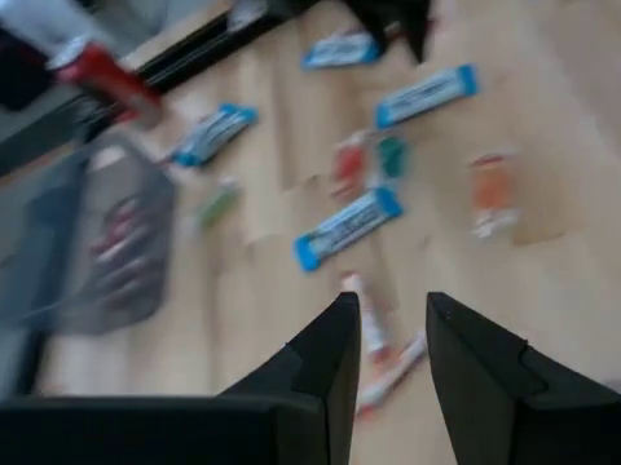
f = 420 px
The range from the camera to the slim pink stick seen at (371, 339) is 28.7 cm.
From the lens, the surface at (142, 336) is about 42.4 cm away.
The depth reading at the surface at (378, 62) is 42.8 cm.
